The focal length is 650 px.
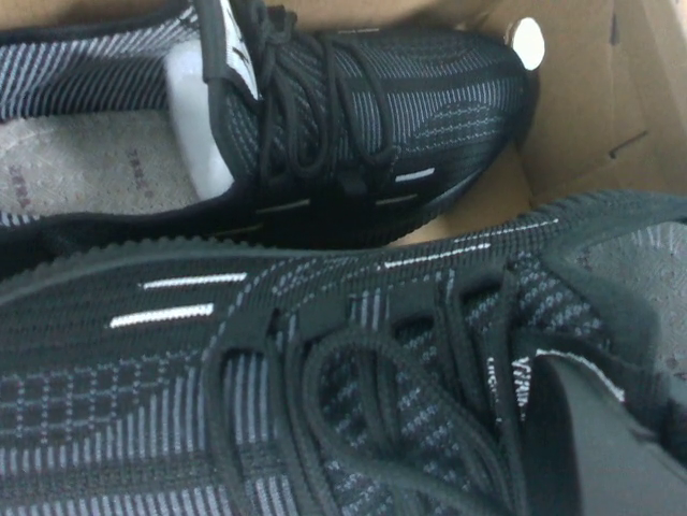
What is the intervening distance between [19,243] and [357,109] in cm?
12.6

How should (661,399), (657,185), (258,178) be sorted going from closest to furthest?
(661,399) → (258,178) → (657,185)

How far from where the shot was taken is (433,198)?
0.936 ft

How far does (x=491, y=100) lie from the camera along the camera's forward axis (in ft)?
0.933

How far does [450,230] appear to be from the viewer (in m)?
0.319

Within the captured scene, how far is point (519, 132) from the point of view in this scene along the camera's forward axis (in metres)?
0.316

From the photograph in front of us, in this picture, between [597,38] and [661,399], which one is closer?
[661,399]

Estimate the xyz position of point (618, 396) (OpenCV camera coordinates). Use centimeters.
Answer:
(4.0, 1.8, 9.3)

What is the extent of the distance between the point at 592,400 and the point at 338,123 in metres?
0.166

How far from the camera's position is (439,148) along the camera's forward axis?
0.891ft

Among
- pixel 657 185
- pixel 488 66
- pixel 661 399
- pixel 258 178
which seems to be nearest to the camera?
pixel 661 399

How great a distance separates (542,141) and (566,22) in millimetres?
59

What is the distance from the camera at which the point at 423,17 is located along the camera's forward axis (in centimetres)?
29.8

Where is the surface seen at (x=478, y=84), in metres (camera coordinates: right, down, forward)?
(0.060, -0.078, 0.280)

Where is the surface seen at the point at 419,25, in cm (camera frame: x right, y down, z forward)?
(3.7, -11.1, 30.0)

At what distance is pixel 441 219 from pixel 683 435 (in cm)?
23.8

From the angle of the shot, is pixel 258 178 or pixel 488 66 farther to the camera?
pixel 488 66

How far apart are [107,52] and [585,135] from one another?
196mm

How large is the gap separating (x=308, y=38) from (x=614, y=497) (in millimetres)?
215

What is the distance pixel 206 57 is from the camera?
183 mm

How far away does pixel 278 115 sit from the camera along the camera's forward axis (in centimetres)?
21.6

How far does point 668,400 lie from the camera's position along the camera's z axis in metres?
0.089
